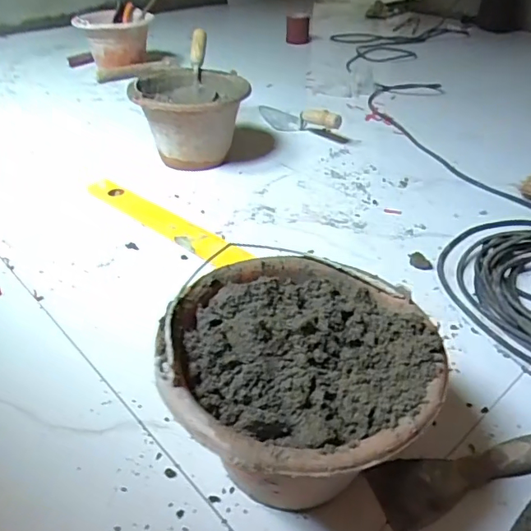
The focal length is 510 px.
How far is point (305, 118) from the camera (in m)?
1.288
